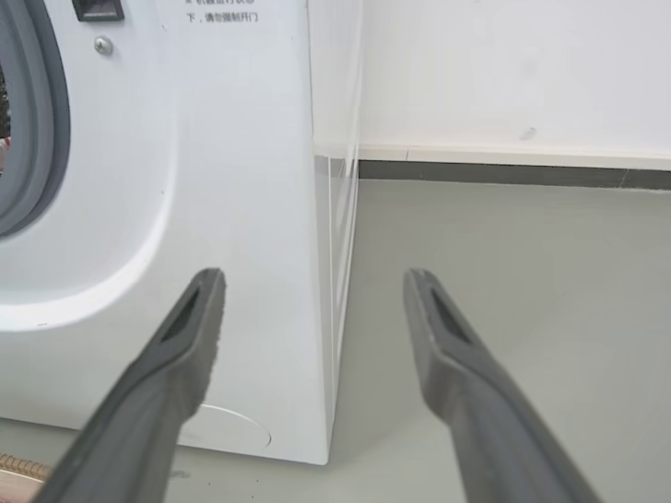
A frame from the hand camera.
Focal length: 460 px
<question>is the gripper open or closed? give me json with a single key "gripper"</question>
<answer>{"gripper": "open"}</answer>
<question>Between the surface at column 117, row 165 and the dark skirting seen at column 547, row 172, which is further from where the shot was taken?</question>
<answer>dark skirting seen at column 547, row 172</answer>
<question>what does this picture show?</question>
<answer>a gripper's two grey fingers reach toward the lower corner of a white front-loading washing machine, which stands on a plain grey floor near a white wall or panel.</answer>
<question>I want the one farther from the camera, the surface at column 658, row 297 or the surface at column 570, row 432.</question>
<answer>surface at column 658, row 297</answer>
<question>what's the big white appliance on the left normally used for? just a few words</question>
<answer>washing clothes</answer>
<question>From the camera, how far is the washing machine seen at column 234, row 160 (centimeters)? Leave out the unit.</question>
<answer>22.7</answer>
